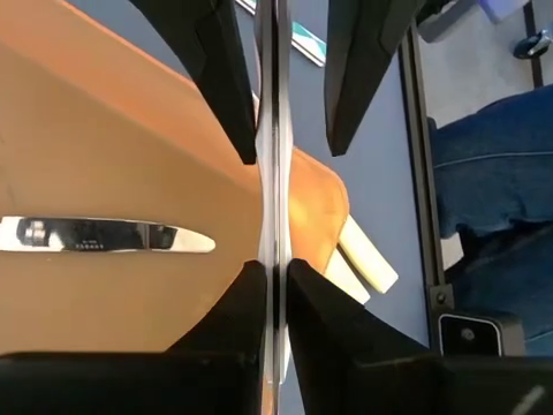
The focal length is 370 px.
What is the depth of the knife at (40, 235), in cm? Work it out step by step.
Actual size ~ 1.8 cm
Edge pixels: (40, 217), (40, 251)
Apparent size = 251 - 217 = 34 px
Depth = focal length * actual size / apparent size = 370 * 1.8 / 34 = 19.6 cm
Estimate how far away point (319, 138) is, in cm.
26.9
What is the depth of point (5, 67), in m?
0.199
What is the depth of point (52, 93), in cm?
20.6
